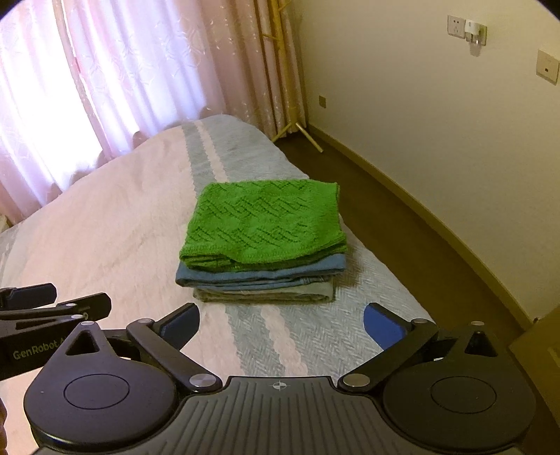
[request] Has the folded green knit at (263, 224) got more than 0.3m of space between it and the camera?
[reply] yes
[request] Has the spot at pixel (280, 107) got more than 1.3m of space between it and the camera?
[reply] yes
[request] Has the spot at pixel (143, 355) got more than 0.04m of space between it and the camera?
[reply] yes
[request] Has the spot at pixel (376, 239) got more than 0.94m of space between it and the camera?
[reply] yes
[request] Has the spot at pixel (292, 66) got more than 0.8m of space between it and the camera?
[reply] yes
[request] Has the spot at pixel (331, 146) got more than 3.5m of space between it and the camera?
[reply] no
